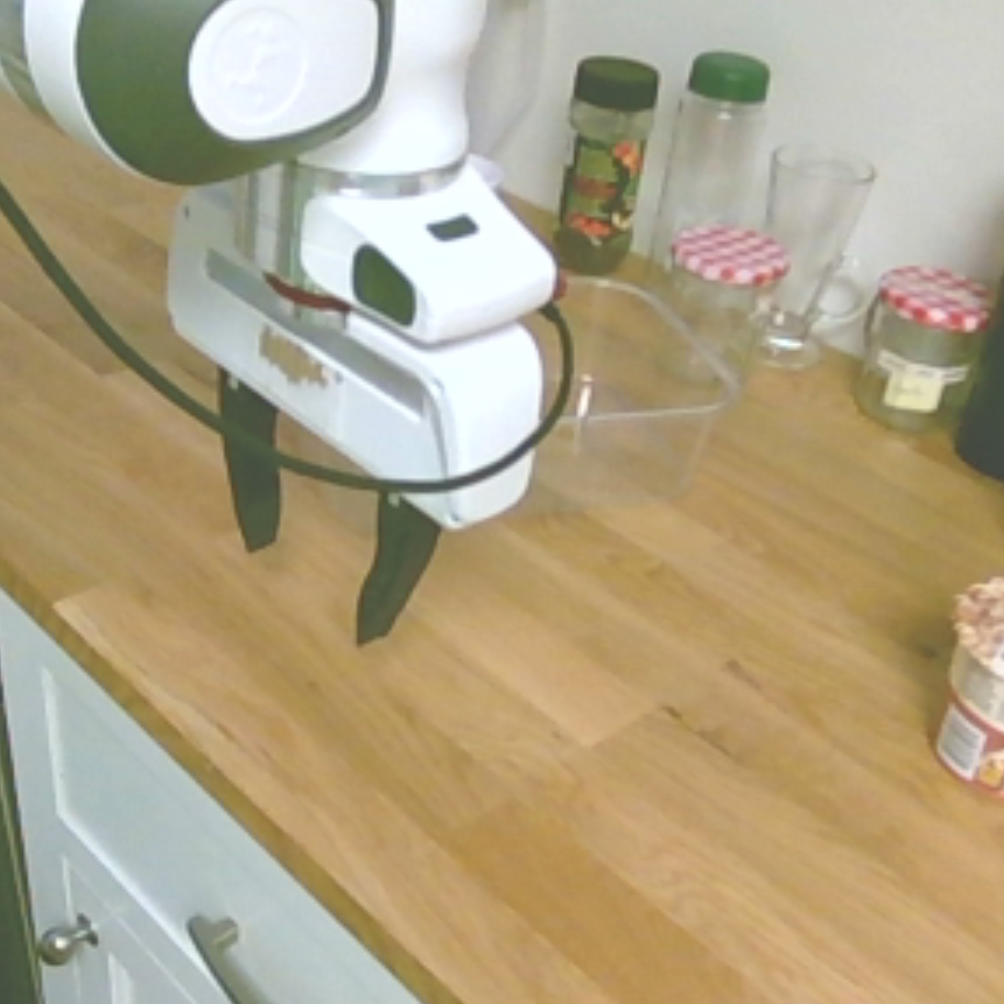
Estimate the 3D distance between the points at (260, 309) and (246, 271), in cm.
1.8
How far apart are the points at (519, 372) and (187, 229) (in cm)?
17.6
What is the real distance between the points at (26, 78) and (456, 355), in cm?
16.8
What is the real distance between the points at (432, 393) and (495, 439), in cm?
2.9
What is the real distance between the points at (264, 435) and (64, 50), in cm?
25.0
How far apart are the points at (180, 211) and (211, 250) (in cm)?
2.2
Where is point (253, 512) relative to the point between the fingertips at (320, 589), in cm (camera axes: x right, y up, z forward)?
-3.2, 3.7, 0.0
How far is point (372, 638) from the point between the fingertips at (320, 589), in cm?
4.9
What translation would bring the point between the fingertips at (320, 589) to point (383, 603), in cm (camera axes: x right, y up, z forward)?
3.2, -0.7, -5.0
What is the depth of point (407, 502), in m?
0.558
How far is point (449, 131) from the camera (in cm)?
49.5
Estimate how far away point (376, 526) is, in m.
0.580
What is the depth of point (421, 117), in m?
0.482
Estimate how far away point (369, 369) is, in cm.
53.8
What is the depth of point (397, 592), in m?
0.603
